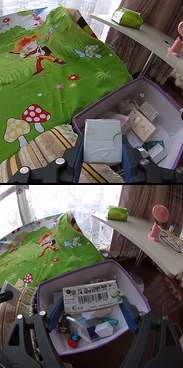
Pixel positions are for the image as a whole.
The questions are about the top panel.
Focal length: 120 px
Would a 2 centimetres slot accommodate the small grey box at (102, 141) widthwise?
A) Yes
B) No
B) No
